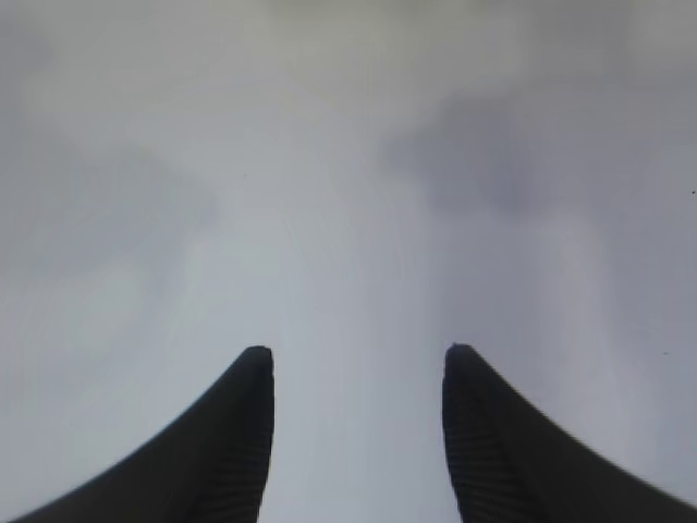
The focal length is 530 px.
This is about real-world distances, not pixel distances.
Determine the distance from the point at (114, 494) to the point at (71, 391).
10.6in
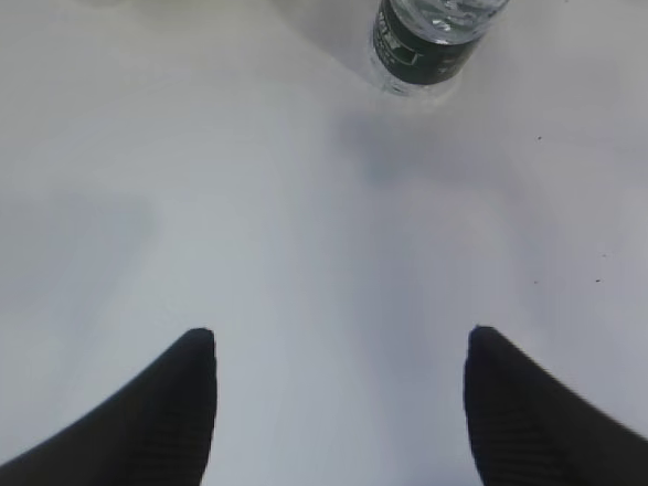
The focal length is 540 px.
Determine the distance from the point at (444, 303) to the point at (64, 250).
9.2in
